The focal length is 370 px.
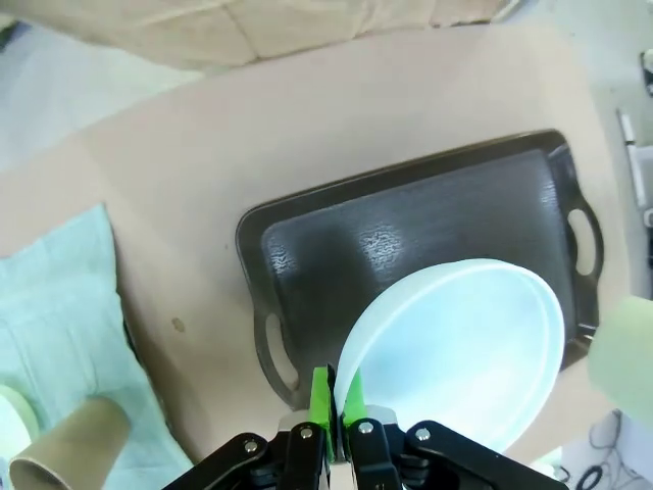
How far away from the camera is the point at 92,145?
315mm

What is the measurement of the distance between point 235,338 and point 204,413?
0.098m

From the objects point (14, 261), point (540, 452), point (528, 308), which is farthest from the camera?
point (540, 452)

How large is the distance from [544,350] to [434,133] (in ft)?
0.855

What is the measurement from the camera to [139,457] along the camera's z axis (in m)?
0.337

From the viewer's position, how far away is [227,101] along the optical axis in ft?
1.112

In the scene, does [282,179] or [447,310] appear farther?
[282,179]

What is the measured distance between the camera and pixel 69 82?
0.985ft

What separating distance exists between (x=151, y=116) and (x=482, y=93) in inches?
13.59

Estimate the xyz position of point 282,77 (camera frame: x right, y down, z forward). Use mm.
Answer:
(-40, -178, 346)

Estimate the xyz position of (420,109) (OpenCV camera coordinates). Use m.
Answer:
(0.103, -0.148, 0.356)

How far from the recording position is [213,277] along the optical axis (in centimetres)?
35.3

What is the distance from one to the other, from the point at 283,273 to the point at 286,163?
10.7 cm

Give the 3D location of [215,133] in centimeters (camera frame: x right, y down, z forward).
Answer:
(-10.3, -11.7, 34.0)

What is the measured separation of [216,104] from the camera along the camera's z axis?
1.106 feet

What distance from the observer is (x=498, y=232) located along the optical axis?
1.091ft

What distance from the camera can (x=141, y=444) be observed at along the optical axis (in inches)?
13.30

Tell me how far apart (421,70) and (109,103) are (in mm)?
324

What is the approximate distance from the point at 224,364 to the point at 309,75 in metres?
0.311

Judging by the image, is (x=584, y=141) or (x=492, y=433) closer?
(x=492, y=433)

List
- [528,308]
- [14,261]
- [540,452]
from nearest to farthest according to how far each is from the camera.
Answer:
[528,308] < [14,261] < [540,452]

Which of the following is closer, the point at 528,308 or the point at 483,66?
the point at 528,308

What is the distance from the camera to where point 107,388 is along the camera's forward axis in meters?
0.329
